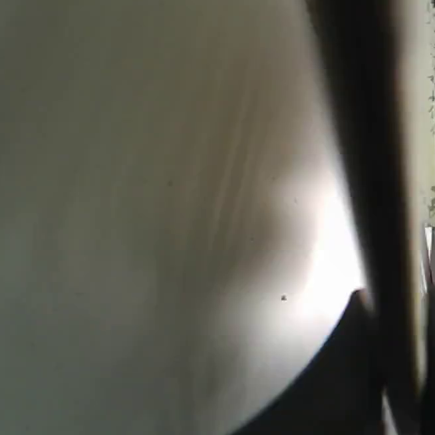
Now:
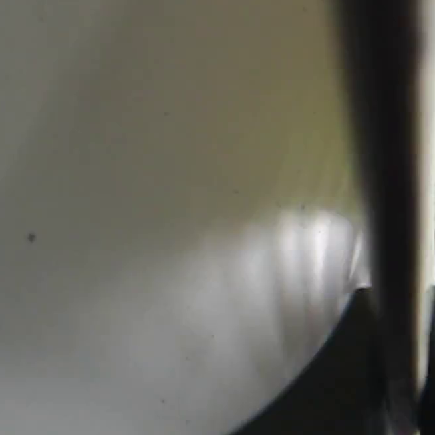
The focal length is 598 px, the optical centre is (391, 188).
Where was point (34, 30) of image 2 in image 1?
out of view
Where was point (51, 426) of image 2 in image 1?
out of view
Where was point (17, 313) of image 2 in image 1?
out of view
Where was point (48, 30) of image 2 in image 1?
out of view
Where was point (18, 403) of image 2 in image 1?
out of view
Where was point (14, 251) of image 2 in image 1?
out of view
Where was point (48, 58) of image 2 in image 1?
out of view
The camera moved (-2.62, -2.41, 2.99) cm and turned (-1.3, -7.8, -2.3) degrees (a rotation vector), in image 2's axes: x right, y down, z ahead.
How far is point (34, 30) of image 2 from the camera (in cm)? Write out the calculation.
Same point in image 1: out of view, so can't triangulate
Depth ≈ 10.8 cm
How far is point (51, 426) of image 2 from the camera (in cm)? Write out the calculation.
Same point in image 1: out of view, so can't triangulate
Depth ≈ 11.6 cm
